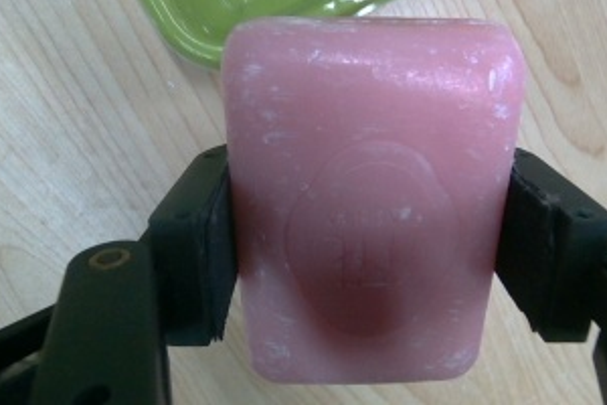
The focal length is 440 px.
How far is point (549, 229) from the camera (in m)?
0.072
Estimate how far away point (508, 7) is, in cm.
16.5
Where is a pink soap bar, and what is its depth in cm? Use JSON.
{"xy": [371, 102], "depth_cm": 6.8}
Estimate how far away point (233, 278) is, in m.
0.081
